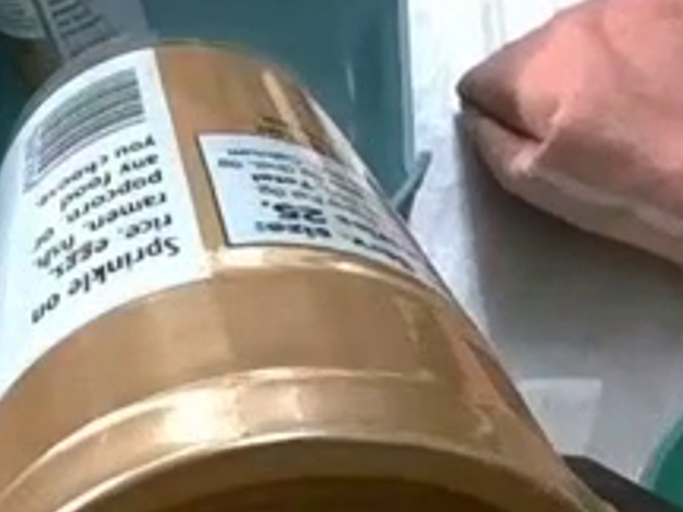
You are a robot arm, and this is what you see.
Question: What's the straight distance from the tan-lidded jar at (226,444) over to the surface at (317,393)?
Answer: 8 millimeters

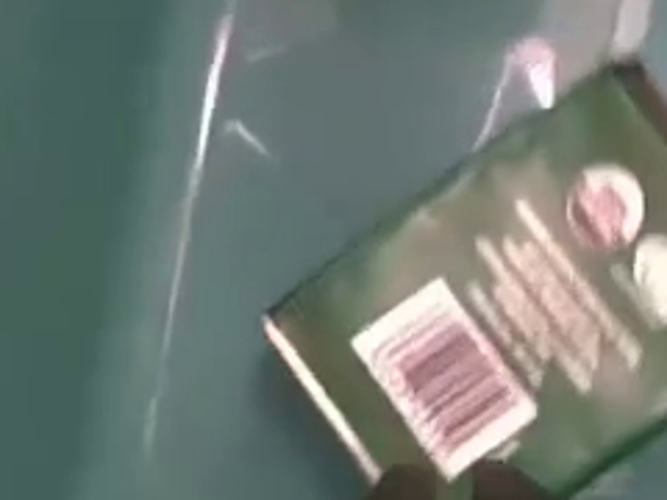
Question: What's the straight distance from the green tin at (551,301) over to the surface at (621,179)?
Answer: 25 millimeters

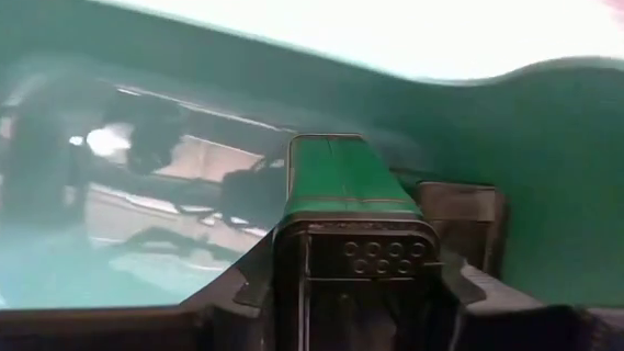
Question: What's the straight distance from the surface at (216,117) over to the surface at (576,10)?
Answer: 193 millimeters

